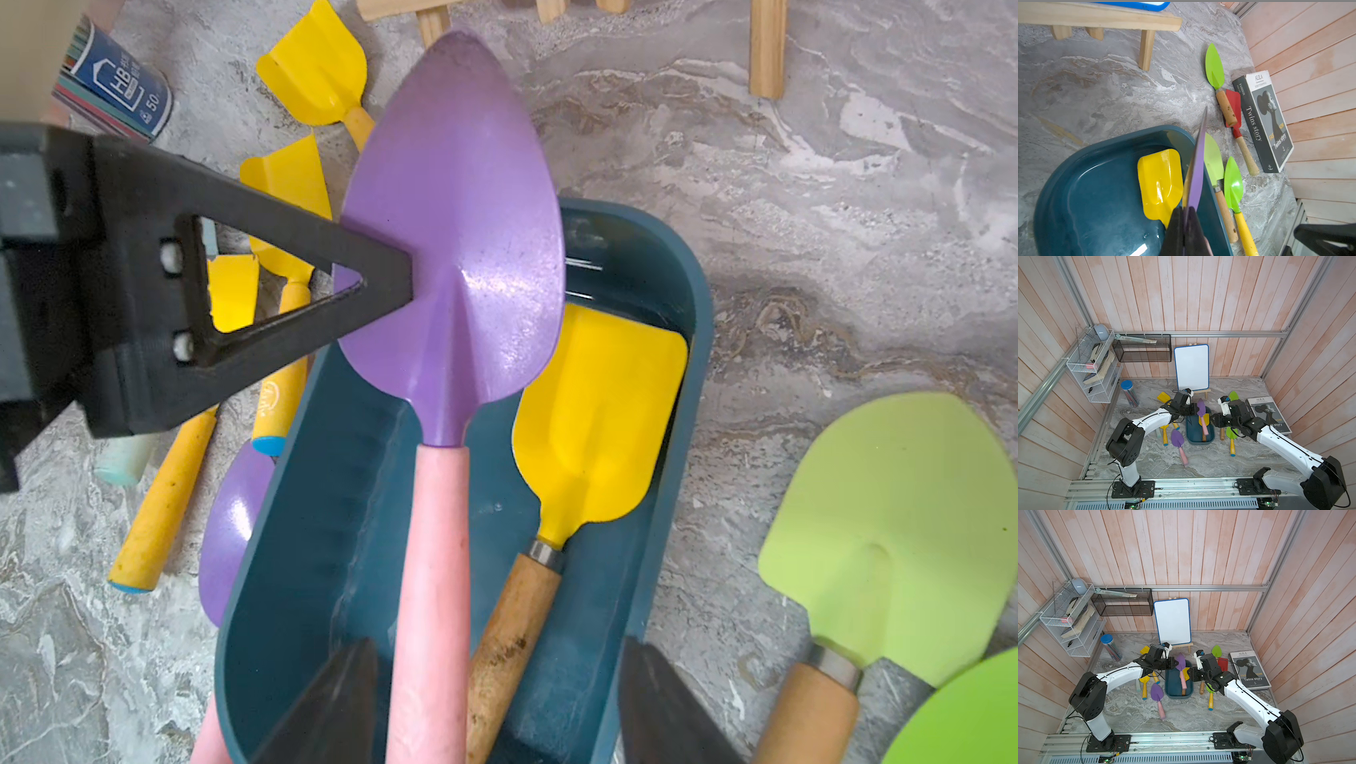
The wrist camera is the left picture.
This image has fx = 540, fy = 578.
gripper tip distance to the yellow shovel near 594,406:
16cm
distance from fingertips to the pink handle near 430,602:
8cm
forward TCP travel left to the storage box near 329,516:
15cm
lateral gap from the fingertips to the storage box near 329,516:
left 9cm
